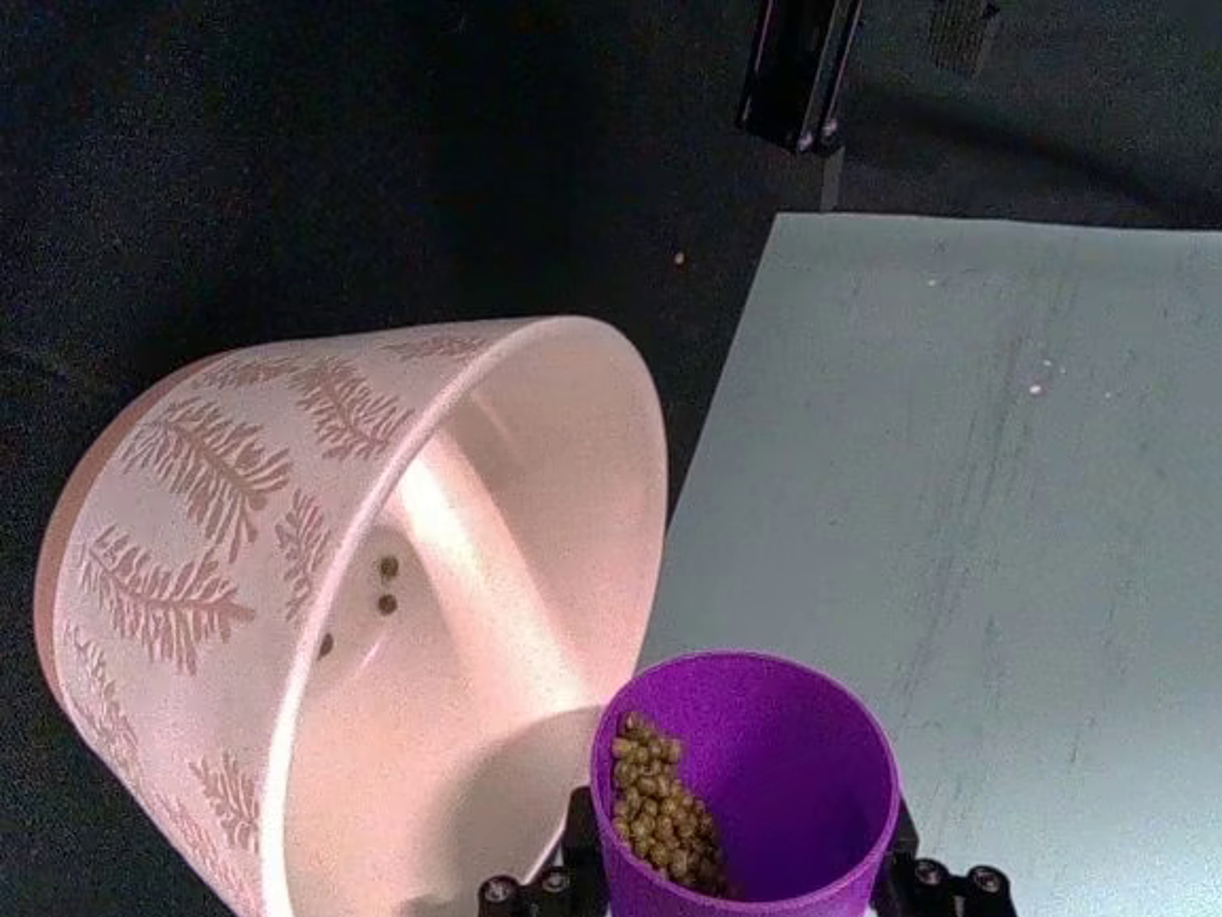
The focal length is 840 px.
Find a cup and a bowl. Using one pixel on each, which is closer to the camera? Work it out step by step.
Cup: at (738, 816), depth ≈ 16.6 cm
Bowl: at (212, 549), depth ≈ 12.6 cm
Compare the depths: 12.6 < 16.6
Answer: bowl
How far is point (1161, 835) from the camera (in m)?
0.629
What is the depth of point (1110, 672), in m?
0.669
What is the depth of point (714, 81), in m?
0.382
